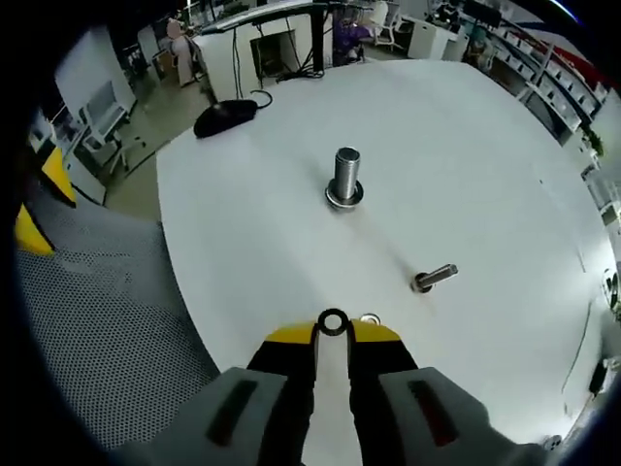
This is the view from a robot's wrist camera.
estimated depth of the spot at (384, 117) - 27 cm
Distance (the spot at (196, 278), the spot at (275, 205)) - 12 cm
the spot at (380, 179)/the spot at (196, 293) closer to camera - The spot at (196, 293)
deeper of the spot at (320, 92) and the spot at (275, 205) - The spot at (320, 92)
